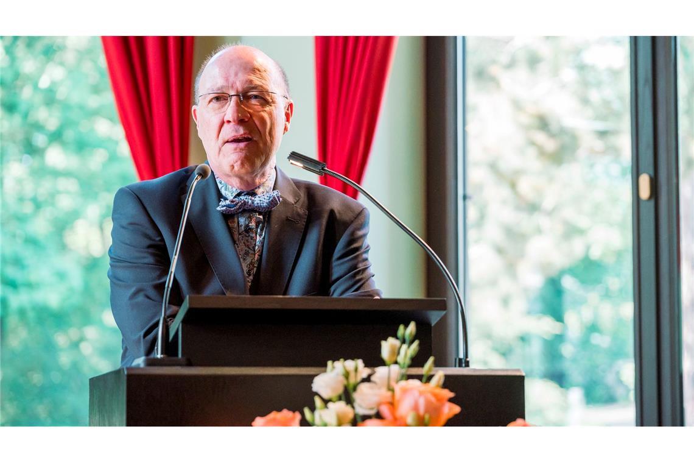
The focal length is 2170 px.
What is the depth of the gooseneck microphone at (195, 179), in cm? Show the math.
Opposite edges: (209, 166), (148, 366)
Actual span across the view ≈ 31.1 cm
Span in pixels = √((209 − 148)² + (366 − 166)²) = 209 px
Depth = focal length × actual span ÷ span in pixels = 2170 × 31.1 ÷ 209 = 322.9 cm
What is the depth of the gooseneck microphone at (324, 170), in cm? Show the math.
Opposite edges: (291, 152), (469, 366)
Actual span across the view ≈ 44.3 cm
Span in pixels = √((469 − 291)² + (366 − 152)²) = 278 px
Depth = focal length × actual span ÷ span in pixels = 2170 × 44.3 ÷ 278 = 345.8 cm
